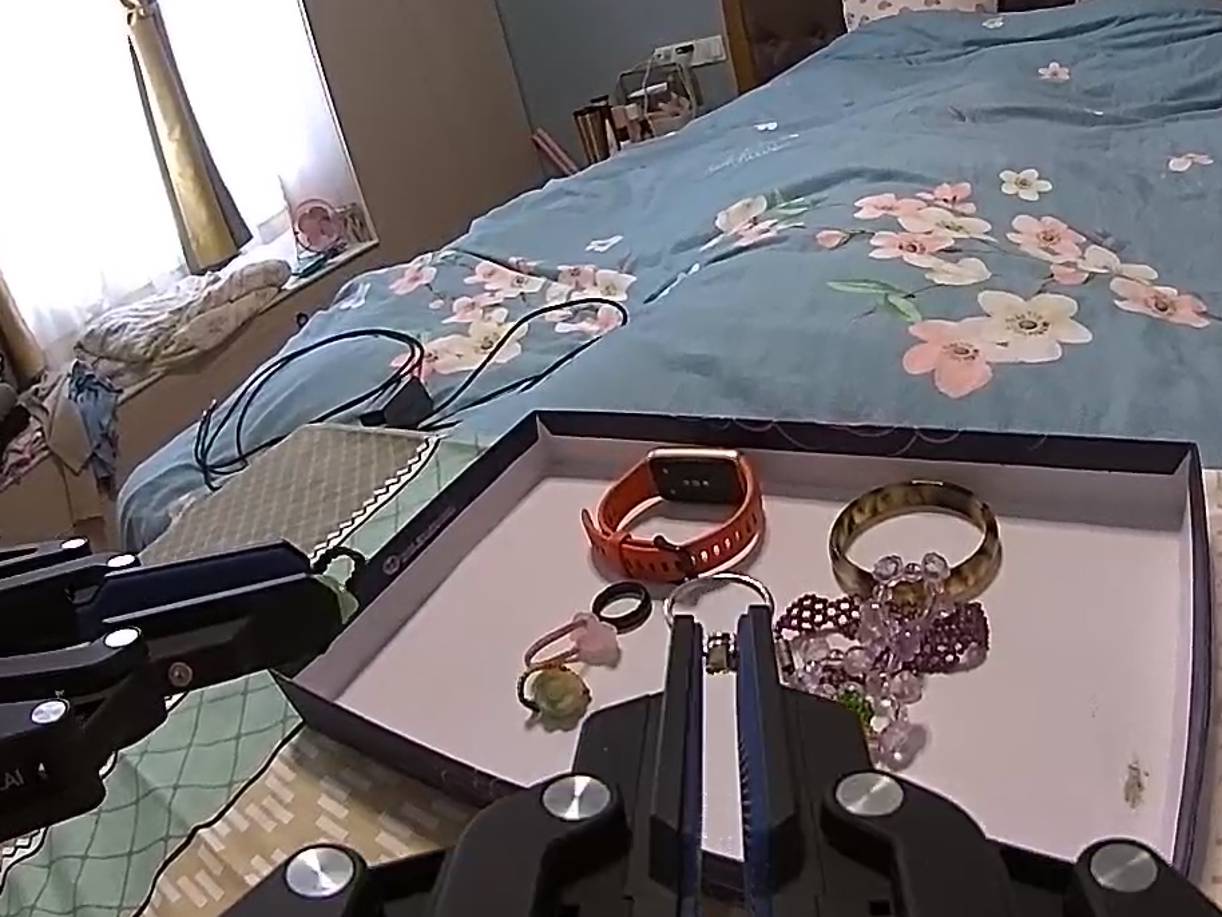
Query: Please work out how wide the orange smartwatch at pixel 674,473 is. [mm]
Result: The orange smartwatch at pixel 674,473: about 71 mm.
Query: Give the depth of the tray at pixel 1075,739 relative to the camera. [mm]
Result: 208 mm, roughly.
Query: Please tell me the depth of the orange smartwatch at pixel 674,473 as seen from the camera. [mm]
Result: It's 345 mm away.
